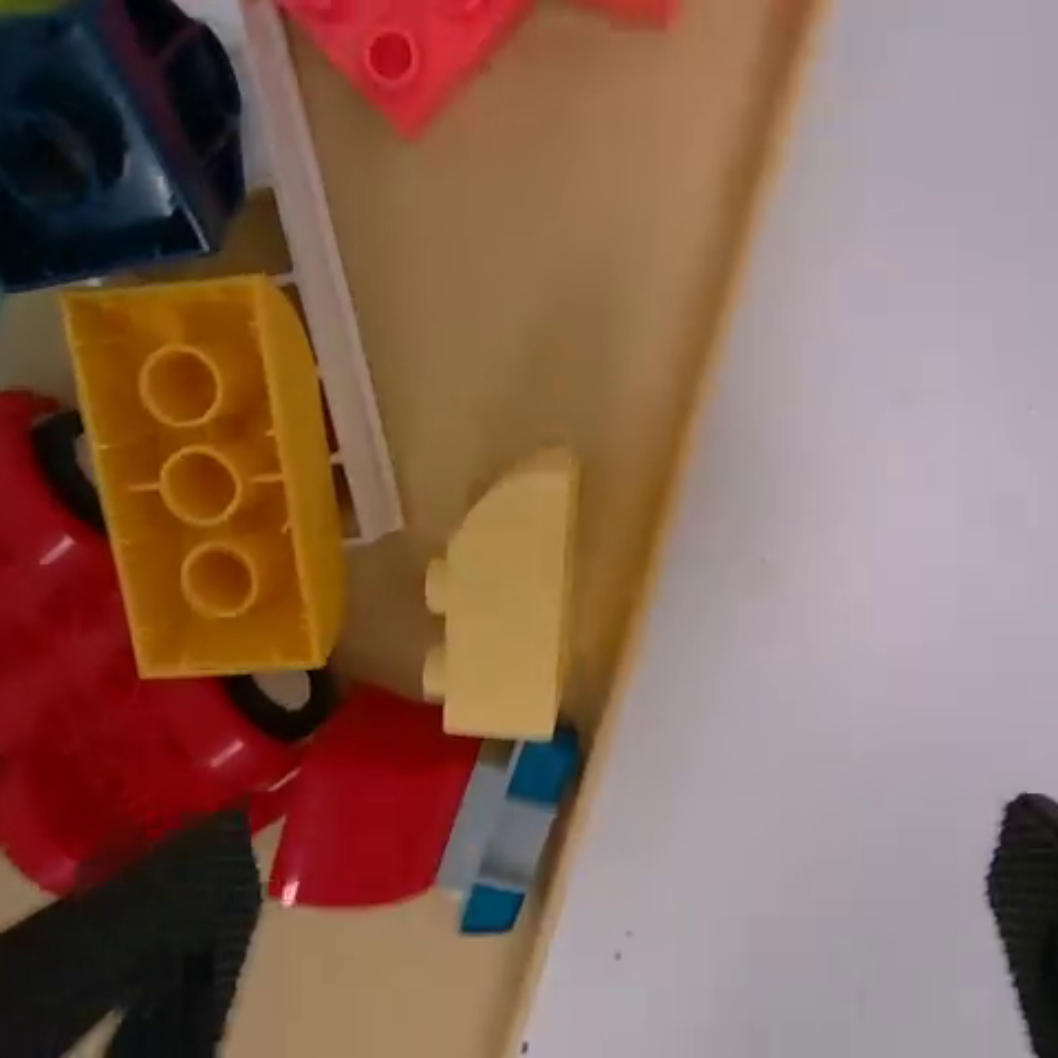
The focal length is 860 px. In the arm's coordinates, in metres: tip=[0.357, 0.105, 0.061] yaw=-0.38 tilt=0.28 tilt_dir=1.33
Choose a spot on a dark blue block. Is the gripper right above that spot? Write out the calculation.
Dark blue block: pixel (71, 131)
Going straight down, the gripper lands at: (642, 631)
Offset right in the picture ~ -0.074 m
Offset up in the picture ~ 0.083 m
Picture right, in the arm's axes = (cos(yaw), sin(yaw)) = (cos(-0.38), sin(-0.38)) = (0.929, -0.371)
Picture up, in the arm's axes = (-sin(yaw), cos(yaw)) = (0.371, 0.929)
Move = offset right * picture right + offset up * picture up = -0.074 * (0.929, -0.371) + 0.083 * (0.371, 0.929) = (-0.038, 0.105) m
Goal = tip + move = (0.357, 0.105) + (-0.038, 0.105) = (0.319, 0.210) m
Length of the move = sqrt((-0.038)**2 + 0.105**2) = 0.112 m
Lined up (within 0.02 m)? 0.112 >= 0.02, so no
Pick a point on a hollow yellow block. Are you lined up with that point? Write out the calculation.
Hollow yellow block: pixel (195, 373)
Going straight down, the gripper lands at: (642, 631)
Offset right in the picture ~ -0.074 m
Offset up in the picture ~ 0.052 m
Picture right, in the arm's axes = (cos(yaw), sin(yaw)) = (cos(-0.38), sin(-0.38)) = (0.929, -0.371)
Picture up, in the arm's axes = (-sin(yaw), cos(yaw)) = (0.371, 0.929)
Move = offset right * picture right + offset up * picture up = -0.074 * (0.929, -0.371) + 0.052 * (0.371, 0.929) = (-0.049, 0.076) m
Goal = tip + move = (0.357, 0.105) + (-0.049, 0.076) = (0.308, 0.181) m
Length of the move = sqrt((-0.049)**2 + 0.076**2) = 0.090 m
Lined up (within 0.02 m)? 0.090 >= 0.02, so no
